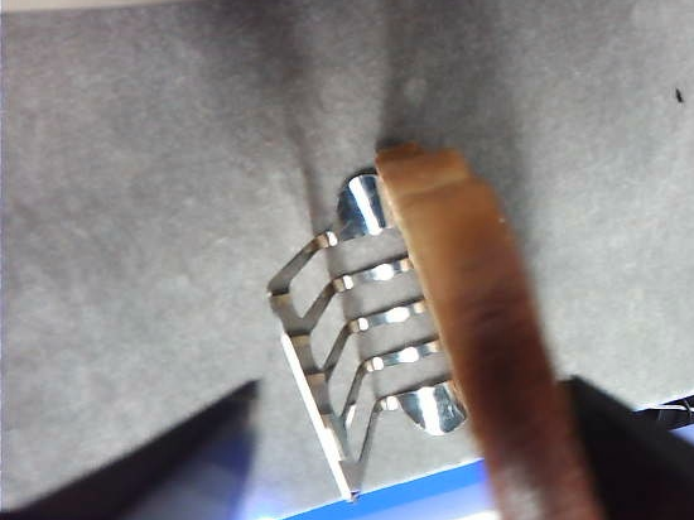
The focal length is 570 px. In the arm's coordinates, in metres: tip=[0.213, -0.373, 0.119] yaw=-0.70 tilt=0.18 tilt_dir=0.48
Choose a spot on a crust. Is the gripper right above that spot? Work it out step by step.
Crust: pixel (467, 292)
Spot straight below the gripper: (395, 296)
Gap right in the picture ≈ 0.008 m
Gap up in the picture ≈ 0.031 m
Picture right, in the arm's axes = (cos(yaw), sin(yaw)) = (cos(-0.70), sin(-0.70)) = (0.765, -0.644)
Picture up, in the arm's axes = (-sin(yaw), cos(yaw)) = (0.644, 0.765)
Move = gap right × picture right + gap up × picture up = 0.008 × (0.765, -0.644) + 0.031 × (0.644, 0.765) = (0.026, 0.019) m
Target = tip + move = (0.213, -0.373) + (0.026, 0.019) = (0.239, -0.354) m
Distance to move = √(0.026² + 0.019²) = 0.032 m
Lined up (within 0.02 m)? 0.032 ≥ 0.02, so no
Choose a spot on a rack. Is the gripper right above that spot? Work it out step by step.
Rack: pixel (404, 355)
Spot straight below the gripper: (395, 296)
Gap right in the picture ≈ 0.003 m
Gap up in the picture ≈ -0.026 m
Picture right, in the arm's axes = (cos(yaw), sin(yaw)) = (cos(-0.70), sin(-0.70)) = (0.765, -0.644)
Picture up, in the arm's axes = (-sin(yaw), cos(yaw)) = (0.644, 0.765)
Move = gap right × picture right + gap up × picture up = 0.003 × (0.765, -0.644) + (-0.026) × (0.644, 0.765) = (-0.014, -0.022) m
Target = tip + move = (0.213, -0.373) + (-0.014, -0.022) = (0.199, -0.395) m
Distance to move = √((-0.014)² + (-0.022)²) = 0.026 m
Lined up (within 0.02 m)? 0.026 ≥ 0.02, so no
